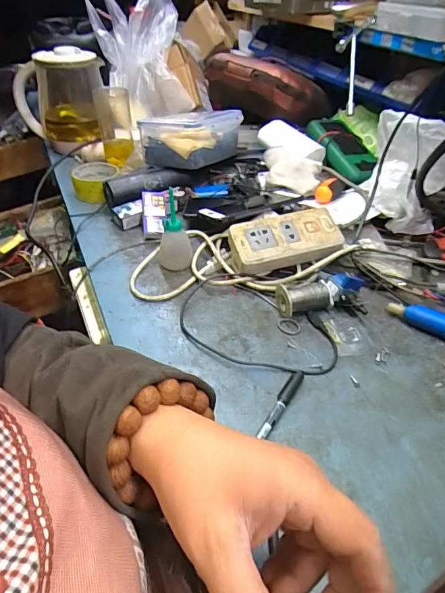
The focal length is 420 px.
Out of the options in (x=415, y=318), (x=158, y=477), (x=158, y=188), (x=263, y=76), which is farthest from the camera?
(x=263, y=76)

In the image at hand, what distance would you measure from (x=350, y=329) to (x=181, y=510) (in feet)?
1.123

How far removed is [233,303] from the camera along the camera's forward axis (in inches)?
21.78

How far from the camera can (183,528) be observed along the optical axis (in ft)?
0.714

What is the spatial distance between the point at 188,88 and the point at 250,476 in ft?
3.007

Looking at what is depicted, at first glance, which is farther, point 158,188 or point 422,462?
point 158,188

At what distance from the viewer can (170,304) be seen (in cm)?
55.1

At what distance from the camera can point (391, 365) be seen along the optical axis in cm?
46.5

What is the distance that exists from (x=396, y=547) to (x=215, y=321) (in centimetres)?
29.8

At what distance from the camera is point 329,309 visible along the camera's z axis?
0.532 metres

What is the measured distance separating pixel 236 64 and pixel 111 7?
28.9 centimetres

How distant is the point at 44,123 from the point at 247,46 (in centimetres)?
69.3

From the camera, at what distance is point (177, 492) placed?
22.8cm

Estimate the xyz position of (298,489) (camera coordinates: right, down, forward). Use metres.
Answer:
(0.039, 0.100, 0.216)

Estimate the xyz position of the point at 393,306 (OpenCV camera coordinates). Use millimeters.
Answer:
(216, 13, 526)

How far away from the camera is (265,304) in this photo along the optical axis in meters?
0.548

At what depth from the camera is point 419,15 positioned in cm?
60.8

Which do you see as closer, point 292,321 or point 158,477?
point 158,477

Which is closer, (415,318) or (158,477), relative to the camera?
(158,477)

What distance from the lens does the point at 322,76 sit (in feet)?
3.070

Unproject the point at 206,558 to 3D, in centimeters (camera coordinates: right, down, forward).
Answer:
(-0.8, 13.0, 20.9)

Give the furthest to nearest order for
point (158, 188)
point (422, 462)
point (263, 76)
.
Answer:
point (263, 76), point (158, 188), point (422, 462)

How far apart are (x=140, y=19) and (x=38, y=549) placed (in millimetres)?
999
